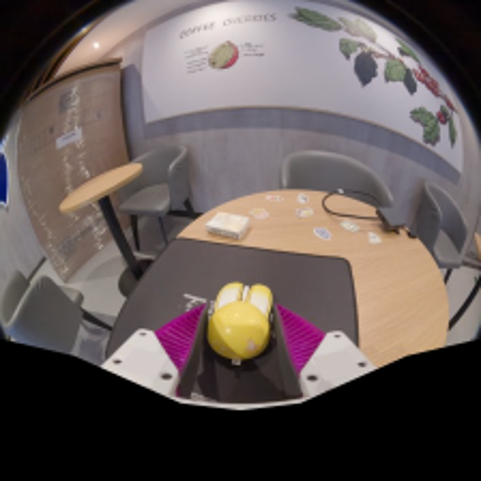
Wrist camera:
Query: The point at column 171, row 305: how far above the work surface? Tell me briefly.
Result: Its height is 0.0 cm.
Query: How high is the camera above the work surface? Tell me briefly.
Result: The camera is at 19.5 cm.
